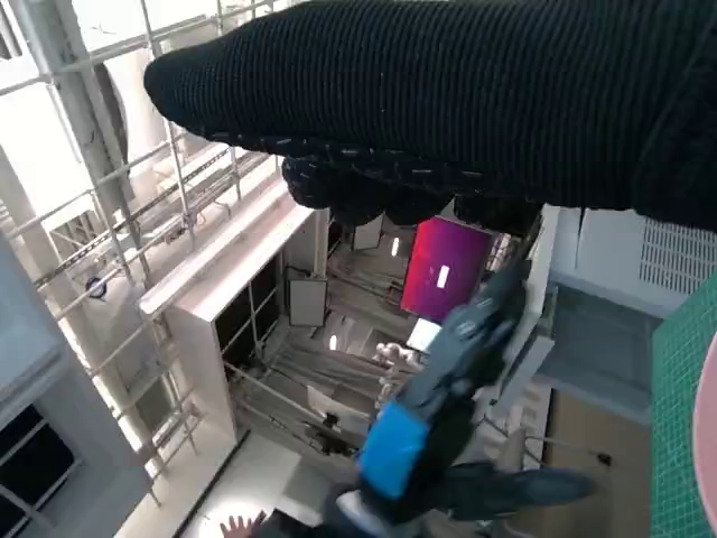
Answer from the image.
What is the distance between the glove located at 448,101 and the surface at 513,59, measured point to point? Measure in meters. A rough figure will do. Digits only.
0.01

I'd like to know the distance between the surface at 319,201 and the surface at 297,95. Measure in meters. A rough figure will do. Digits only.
0.03

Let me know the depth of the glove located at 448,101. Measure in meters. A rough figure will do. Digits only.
0.07

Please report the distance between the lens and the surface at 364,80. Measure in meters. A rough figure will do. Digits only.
0.07

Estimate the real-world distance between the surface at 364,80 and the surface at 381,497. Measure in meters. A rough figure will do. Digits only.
0.20

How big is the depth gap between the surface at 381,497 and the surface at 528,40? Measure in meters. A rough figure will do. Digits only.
0.15

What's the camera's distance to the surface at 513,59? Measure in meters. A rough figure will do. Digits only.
0.07

